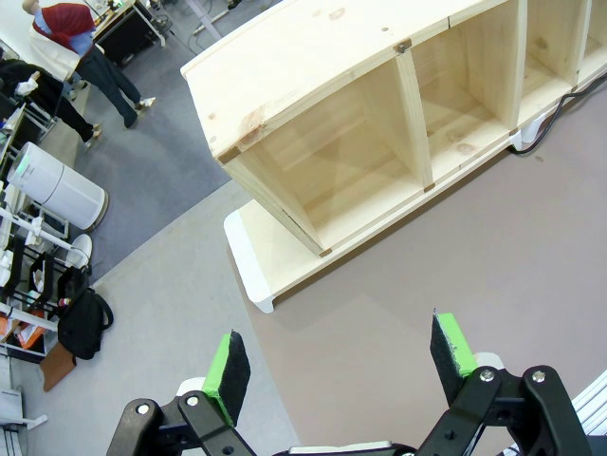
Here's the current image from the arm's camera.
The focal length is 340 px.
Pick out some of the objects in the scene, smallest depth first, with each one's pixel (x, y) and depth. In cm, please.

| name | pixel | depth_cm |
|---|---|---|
| wooden shelf unit | [555, 28] | 39.9 |
| wooden shelf unit | [468, 74] | 49.2 |
| black backpack | [81, 328] | 184.6 |
| white air purifier | [49, 182] | 191.8 |
| brown cardboard piece | [59, 362] | 192.0 |

